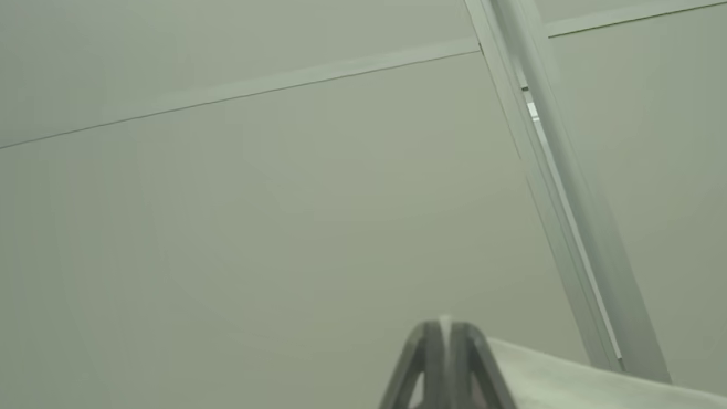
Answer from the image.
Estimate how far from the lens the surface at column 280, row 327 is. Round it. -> About 19 inches.
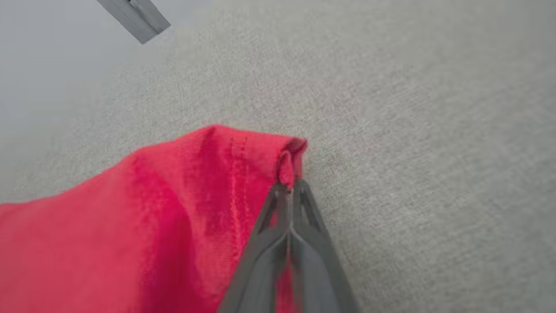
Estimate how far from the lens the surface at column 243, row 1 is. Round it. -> About 9 inches.
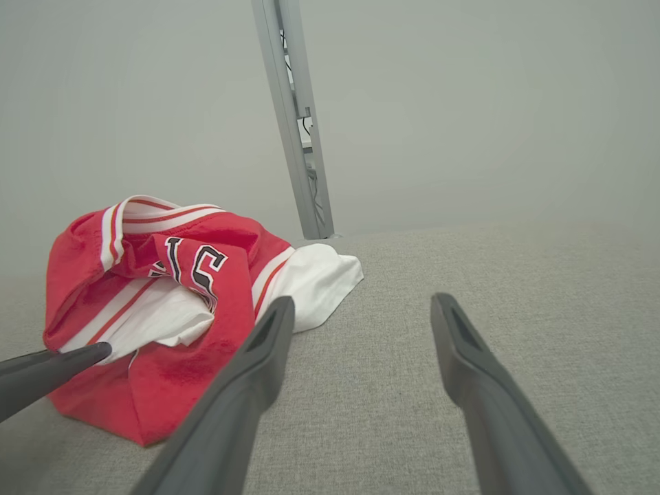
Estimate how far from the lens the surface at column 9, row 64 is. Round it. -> About 25 inches.
